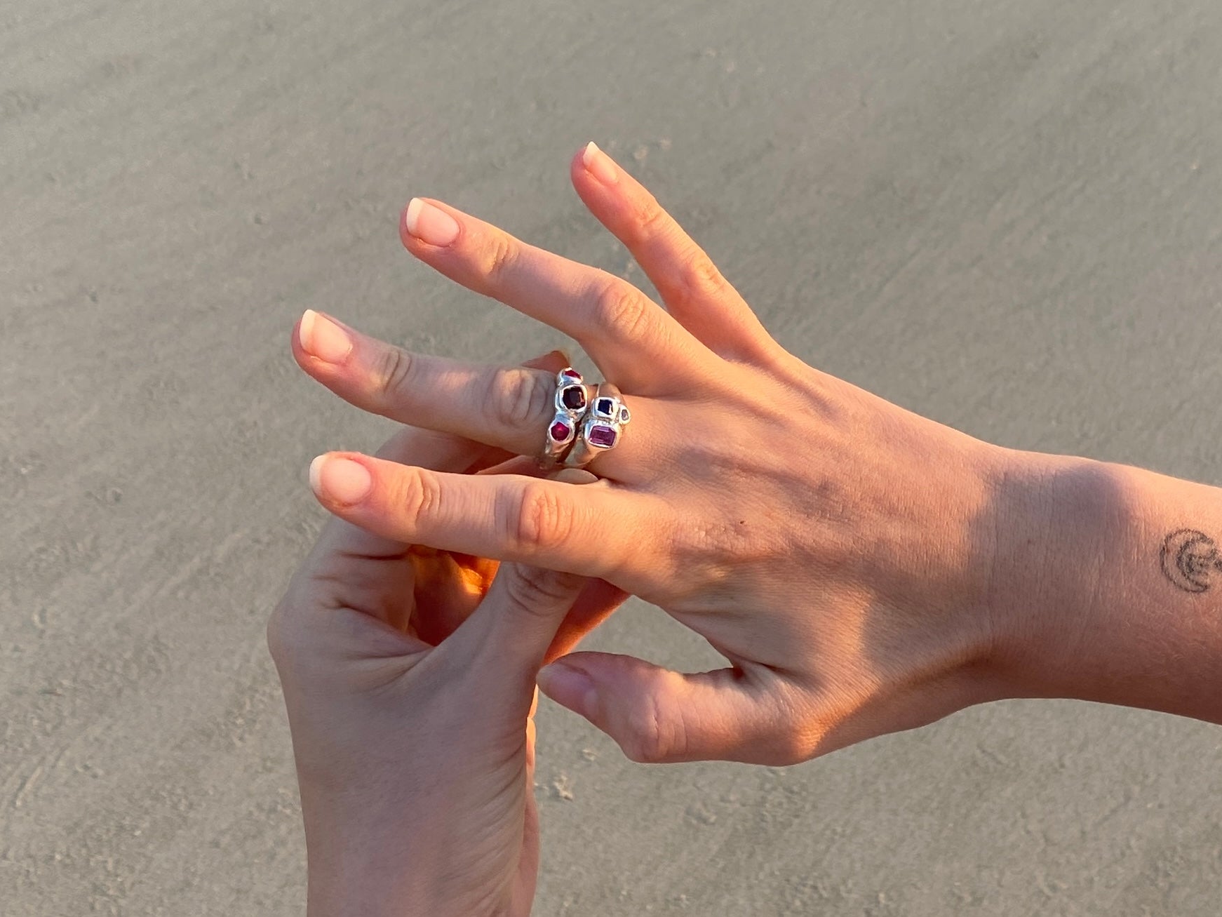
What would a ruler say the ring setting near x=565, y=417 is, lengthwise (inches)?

0.9 in

